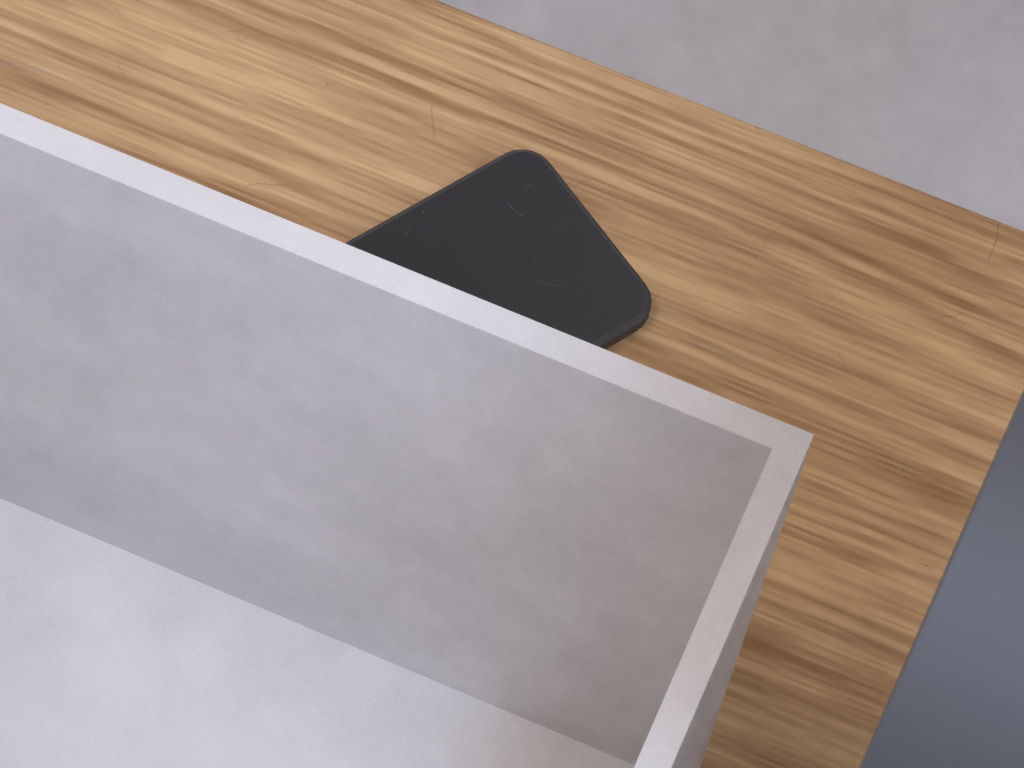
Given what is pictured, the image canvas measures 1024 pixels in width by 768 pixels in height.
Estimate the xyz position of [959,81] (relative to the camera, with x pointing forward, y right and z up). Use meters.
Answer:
(2.299, 0.282, 0.191)

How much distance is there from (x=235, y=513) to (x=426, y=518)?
0.238ft

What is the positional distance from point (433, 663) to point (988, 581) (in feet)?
1.824

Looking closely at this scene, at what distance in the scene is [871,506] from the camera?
111.5cm

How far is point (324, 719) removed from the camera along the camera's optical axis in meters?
1.065

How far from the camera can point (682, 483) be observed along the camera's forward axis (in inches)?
35.69

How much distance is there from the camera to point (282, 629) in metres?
1.077

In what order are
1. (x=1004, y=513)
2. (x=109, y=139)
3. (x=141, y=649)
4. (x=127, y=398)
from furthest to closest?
(x=109, y=139), (x=141, y=649), (x=127, y=398), (x=1004, y=513)

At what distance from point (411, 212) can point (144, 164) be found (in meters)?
0.251

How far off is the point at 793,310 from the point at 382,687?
0.604 feet

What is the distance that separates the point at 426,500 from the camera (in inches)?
38.32

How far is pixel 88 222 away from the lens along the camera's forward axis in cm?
91.7

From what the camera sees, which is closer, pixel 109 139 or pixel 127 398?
pixel 127 398

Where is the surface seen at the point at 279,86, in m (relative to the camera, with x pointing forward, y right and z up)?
(1.167, -0.074, 0.095)

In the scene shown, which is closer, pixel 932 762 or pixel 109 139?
pixel 932 762

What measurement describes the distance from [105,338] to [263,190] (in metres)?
0.189

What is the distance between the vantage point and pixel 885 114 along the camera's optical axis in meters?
2.284

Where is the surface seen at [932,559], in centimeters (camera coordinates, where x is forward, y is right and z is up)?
(110.8, 12.8, -5.3)

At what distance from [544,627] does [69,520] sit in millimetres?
160

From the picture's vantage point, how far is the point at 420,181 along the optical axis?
1.155m

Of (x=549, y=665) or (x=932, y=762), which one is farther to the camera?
(x=549, y=665)

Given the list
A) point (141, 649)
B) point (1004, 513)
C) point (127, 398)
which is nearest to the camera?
point (1004, 513)

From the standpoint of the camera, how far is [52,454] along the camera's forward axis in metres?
1.047
